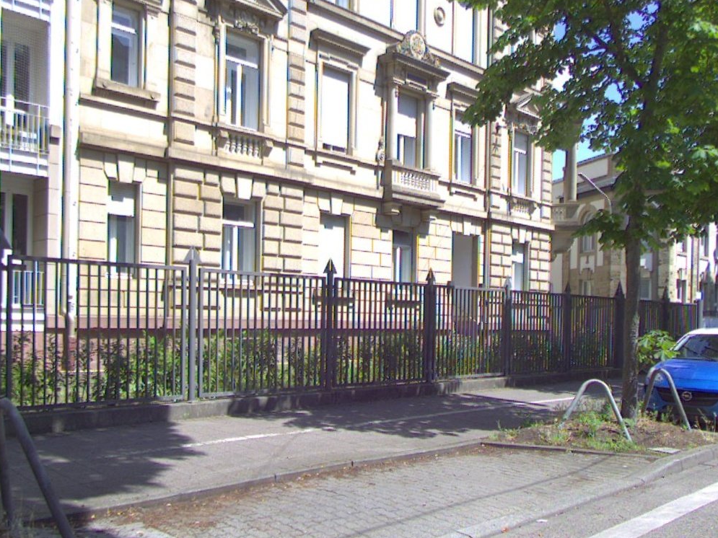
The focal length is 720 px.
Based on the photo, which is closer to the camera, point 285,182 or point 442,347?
point 442,347

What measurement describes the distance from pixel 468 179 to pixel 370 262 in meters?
5.93

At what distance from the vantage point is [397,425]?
9.25 meters

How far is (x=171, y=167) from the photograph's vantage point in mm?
15851

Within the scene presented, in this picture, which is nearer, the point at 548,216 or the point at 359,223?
the point at 359,223

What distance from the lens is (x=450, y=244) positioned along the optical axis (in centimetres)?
2335

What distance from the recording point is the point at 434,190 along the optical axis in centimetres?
2223

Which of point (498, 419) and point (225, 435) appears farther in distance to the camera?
point (498, 419)

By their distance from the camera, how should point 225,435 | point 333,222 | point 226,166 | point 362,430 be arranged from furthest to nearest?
1. point 333,222
2. point 226,166
3. point 362,430
4. point 225,435

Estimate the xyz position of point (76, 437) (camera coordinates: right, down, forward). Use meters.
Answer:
(-3.10, 1.77, 7.55)

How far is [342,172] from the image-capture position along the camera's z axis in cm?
1994

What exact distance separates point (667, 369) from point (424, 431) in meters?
4.74

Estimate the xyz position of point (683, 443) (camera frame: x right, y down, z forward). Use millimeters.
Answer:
(3907, 2039, 8853)

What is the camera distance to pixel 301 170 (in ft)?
60.8

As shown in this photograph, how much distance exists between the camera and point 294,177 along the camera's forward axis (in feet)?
59.6

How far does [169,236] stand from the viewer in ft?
51.7

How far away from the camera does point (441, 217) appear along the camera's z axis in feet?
75.7

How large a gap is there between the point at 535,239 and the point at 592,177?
9849 millimetres

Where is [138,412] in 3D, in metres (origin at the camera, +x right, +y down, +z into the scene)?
(-2.74, 1.71, 8.63)

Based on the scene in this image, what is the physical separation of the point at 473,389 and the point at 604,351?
585 cm

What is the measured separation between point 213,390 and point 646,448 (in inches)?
263

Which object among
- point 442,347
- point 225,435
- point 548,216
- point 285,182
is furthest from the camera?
point 548,216

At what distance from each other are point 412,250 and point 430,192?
1.79 metres
